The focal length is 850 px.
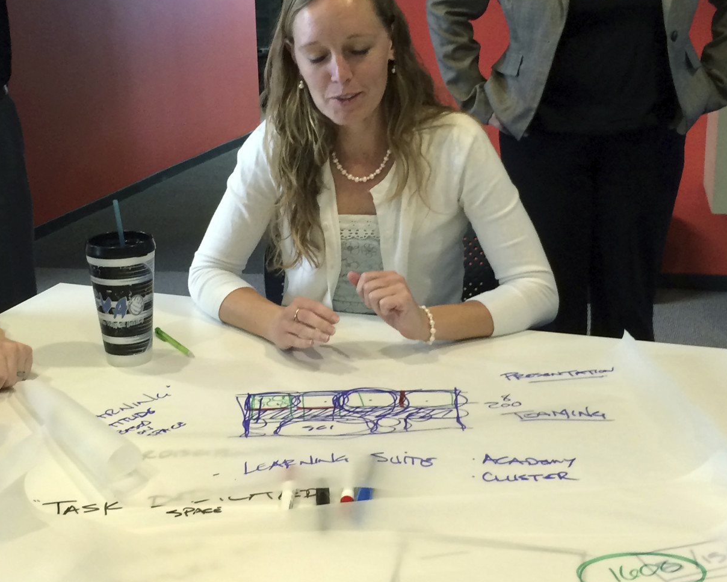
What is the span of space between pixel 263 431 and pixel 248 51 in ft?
20.1

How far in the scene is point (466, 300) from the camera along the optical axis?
1401 millimetres

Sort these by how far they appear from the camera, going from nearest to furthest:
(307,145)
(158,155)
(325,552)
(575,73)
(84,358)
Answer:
(325,552) → (84,358) → (307,145) → (575,73) → (158,155)

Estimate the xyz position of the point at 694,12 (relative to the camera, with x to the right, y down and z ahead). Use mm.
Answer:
(688, -579, 1784)

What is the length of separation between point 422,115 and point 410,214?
0.58 feet

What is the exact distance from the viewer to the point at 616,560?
70 cm

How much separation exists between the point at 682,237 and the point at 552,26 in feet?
5.85

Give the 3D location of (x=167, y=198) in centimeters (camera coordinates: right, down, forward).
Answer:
(-116, -55, 506)

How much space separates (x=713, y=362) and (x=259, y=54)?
810cm

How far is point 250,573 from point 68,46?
4144 millimetres

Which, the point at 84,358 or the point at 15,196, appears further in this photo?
the point at 15,196

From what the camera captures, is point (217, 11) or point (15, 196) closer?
point (15, 196)

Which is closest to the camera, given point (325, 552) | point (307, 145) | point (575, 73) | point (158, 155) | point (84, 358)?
point (325, 552)

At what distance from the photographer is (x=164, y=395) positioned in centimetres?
104

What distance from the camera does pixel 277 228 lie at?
147 cm

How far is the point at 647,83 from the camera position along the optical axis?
1.78 meters

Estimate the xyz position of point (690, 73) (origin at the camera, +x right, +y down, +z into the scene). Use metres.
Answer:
(0.70, -0.47, 1.83)

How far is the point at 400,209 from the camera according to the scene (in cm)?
142

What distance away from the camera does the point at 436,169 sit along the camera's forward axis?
1421 millimetres

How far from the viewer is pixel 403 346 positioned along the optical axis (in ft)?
3.90

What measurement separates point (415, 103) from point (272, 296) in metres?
0.45

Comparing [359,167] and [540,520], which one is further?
[359,167]

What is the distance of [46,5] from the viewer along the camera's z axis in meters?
4.11
